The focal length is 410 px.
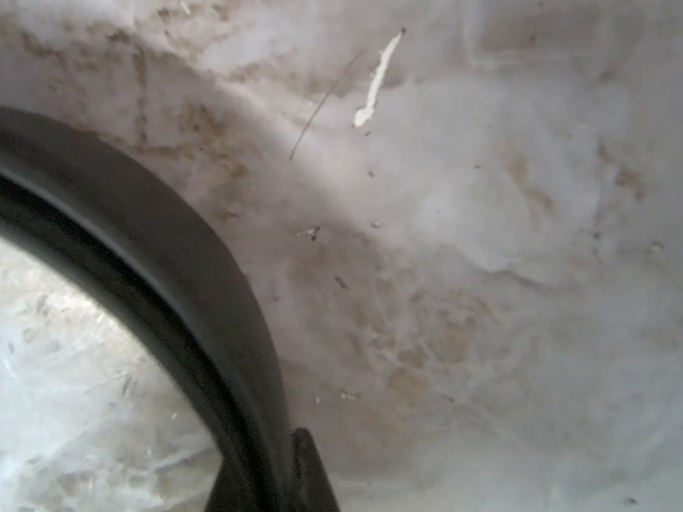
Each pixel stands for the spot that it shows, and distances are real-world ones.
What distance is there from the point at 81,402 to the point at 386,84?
0.315 feet

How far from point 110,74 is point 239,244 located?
42 millimetres

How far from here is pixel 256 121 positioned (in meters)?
0.081

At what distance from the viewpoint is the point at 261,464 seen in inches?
2.67

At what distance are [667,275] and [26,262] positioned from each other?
14.5cm

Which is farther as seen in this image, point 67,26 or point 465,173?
point 465,173

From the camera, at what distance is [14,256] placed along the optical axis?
77 millimetres

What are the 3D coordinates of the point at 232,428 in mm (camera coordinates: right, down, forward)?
(-17, 25, 63)

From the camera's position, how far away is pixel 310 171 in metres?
0.086

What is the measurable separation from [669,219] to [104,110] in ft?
0.412

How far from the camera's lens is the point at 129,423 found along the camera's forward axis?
93mm

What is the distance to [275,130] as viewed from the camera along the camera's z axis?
8.2cm

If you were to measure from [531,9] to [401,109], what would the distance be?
31 mm

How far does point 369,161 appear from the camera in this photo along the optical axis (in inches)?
3.45

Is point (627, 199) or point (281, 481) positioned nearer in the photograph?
point (281, 481)

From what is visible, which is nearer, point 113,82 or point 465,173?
point 113,82

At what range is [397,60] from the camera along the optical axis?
3.28 inches

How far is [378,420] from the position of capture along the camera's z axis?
106mm

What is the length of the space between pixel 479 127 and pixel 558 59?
20 mm

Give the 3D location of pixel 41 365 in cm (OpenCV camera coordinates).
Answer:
(-6.9, 2.4, 8.5)

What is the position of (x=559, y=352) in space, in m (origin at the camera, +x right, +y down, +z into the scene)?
(0.050, 0.021, 0.110)
